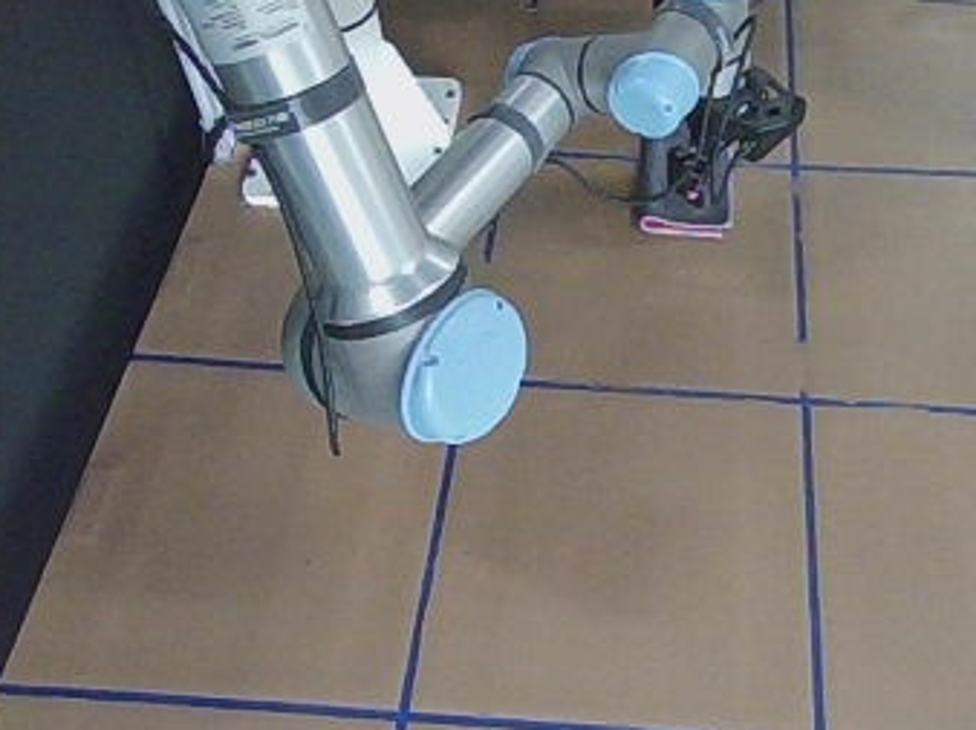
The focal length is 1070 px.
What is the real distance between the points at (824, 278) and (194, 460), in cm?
78.5
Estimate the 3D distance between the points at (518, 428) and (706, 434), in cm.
21.3
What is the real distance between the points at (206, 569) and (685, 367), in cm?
57.4
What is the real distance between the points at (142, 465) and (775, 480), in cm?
70.1
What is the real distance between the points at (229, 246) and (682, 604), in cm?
75.3
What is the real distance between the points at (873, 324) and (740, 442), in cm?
24.7
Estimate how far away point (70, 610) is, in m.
1.08
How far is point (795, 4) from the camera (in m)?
1.68
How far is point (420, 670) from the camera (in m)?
1.05
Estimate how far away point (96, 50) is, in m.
1.29
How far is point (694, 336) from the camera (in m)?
1.29
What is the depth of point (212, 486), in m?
1.17
